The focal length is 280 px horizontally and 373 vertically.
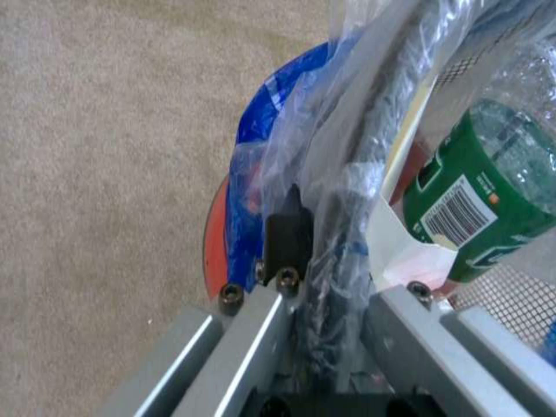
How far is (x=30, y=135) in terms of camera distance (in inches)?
15.69

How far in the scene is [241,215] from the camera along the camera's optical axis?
0.499ft

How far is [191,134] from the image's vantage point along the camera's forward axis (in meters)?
0.512

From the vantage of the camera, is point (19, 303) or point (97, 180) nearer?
point (19, 303)

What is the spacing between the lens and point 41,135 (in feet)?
1.325

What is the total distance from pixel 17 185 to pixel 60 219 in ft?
0.203

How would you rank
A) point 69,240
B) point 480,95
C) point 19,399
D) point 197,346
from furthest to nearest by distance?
point 69,240 → point 19,399 → point 480,95 → point 197,346

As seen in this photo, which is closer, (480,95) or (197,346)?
(197,346)

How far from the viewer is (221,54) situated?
601 mm

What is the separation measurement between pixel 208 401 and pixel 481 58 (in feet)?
0.514

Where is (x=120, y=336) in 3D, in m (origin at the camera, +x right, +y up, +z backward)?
(-0.210, -0.130, -0.377)

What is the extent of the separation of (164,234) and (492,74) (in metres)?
0.422

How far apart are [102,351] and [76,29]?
40.0cm

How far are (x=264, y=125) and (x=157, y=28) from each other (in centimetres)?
50.3

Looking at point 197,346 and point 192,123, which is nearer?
point 197,346

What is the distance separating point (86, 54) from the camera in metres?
0.469

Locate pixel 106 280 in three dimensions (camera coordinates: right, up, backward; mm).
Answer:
(-236, -75, -388)

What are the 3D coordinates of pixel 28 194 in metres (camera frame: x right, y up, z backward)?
(-0.334, 0.013, -0.377)

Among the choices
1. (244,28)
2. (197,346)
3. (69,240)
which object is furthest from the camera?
(244,28)

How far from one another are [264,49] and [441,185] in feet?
2.014

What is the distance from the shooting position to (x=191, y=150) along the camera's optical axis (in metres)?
0.503

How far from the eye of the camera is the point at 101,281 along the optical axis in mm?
385

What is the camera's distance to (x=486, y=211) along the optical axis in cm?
12.4
